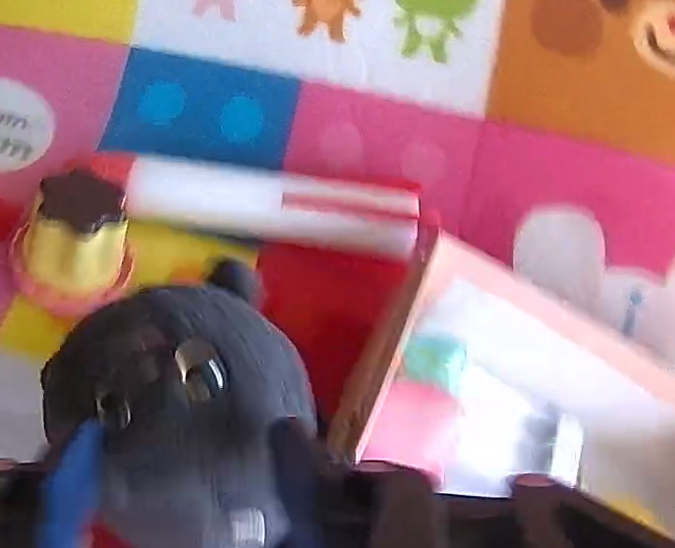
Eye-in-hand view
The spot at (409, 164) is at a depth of 378 mm.
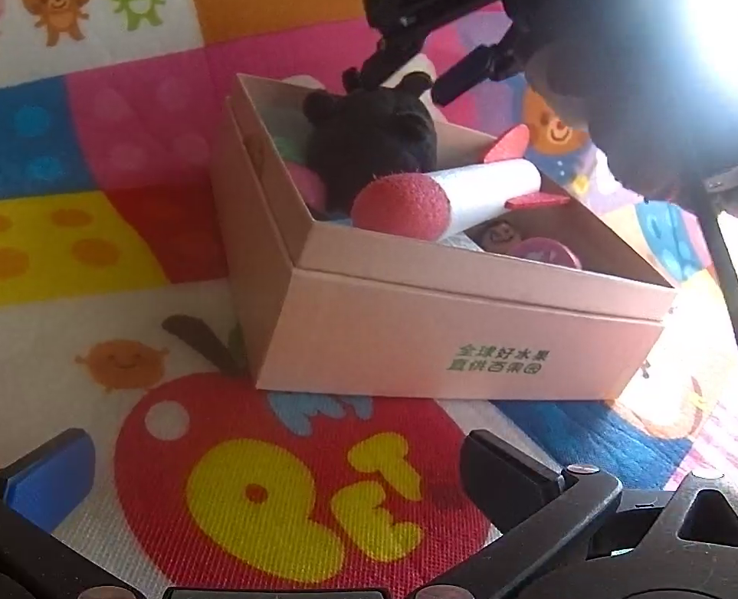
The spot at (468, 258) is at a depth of 199 mm.
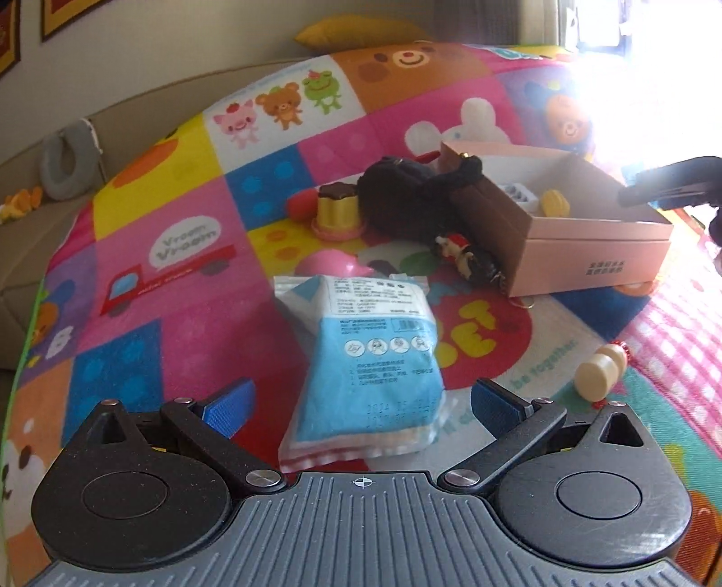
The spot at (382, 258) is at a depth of 291 mm.
